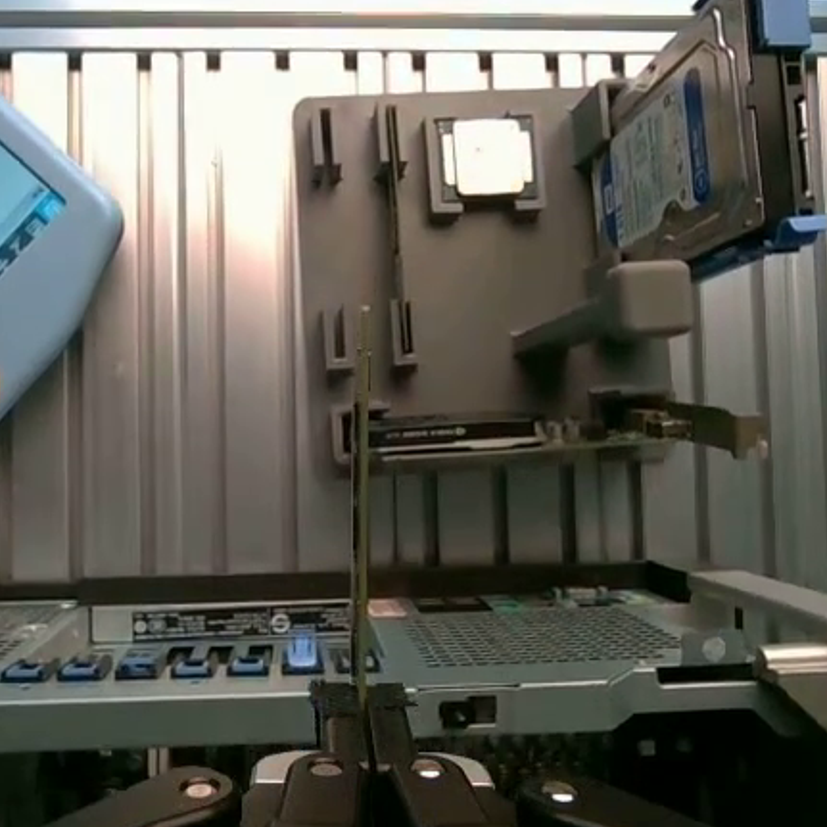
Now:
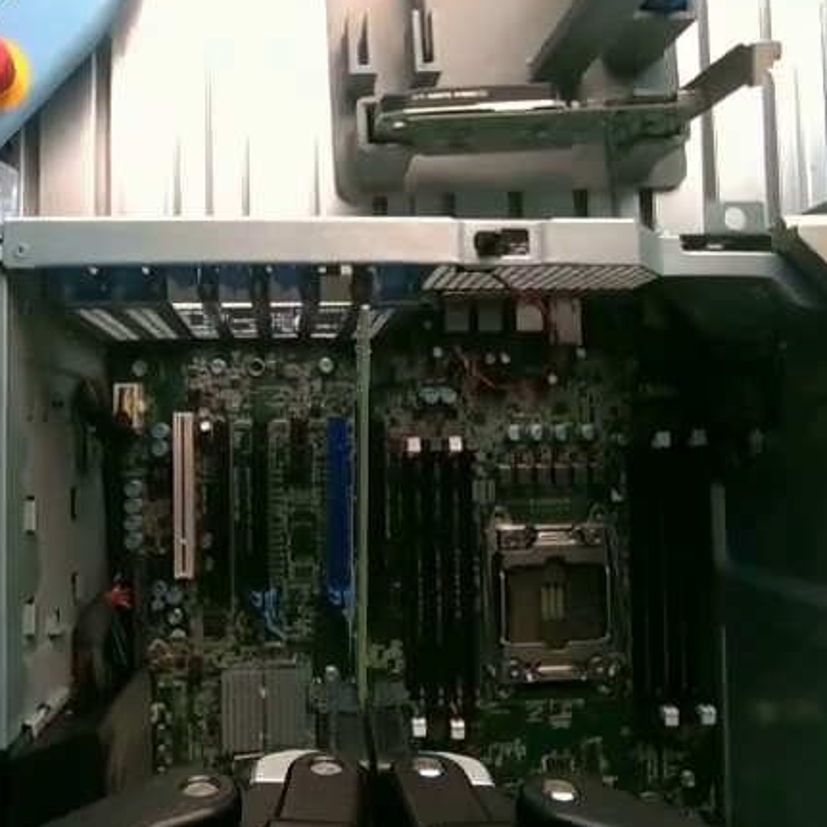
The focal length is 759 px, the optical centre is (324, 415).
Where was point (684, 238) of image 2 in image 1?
[660, 671]
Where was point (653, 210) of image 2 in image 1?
[641, 480]
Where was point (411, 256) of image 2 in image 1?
hidden
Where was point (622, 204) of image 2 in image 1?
[609, 485]
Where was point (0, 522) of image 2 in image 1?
out of view
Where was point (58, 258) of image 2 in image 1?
[10, 745]
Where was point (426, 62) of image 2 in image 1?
[405, 353]
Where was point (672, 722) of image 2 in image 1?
out of view
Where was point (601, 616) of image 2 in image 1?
out of view
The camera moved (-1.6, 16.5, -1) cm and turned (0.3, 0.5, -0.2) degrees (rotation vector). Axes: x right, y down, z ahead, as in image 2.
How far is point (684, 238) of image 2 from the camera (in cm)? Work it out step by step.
In image 1: (660, 671)
Lens distortion: small
Corrected for the turn = (660, 671) rotated by (-0.3, -0.5, 0.2) degrees = (652, 676)
Shift in y = 676 − 238 = 438 px
Pixels from centre = 676 − 415 = 261 px
Depth = (focal length × move down − pixels from centre × move ahead) ÷ shift = (759 × 16.5 − 261 × (-1)) ÷ 438 = (12523.5 − (-261)) ÷ 438 = 12784.5 ÷ 438 = 29.2 cm
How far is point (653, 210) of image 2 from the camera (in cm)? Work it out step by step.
In image 1: (641, 480)
Lens distortion: small
Corrected for the turn = (641, 480) rotated by (-0.3, -0.5, 0.2) degrees = (633, 485)
Shift in y = 485 − 210 = 275 px
Pixels from centre = 485 − 415 = 70 px
Depth = (focal length × move down − pixels from centre × move ahead) ÷ shift = (759 × 16.5 − 70 × (-1)) ÷ 275 = (12523.5 − (-70)) ÷ 275 = 12593.5 ÷ 275 = 45.8 cm
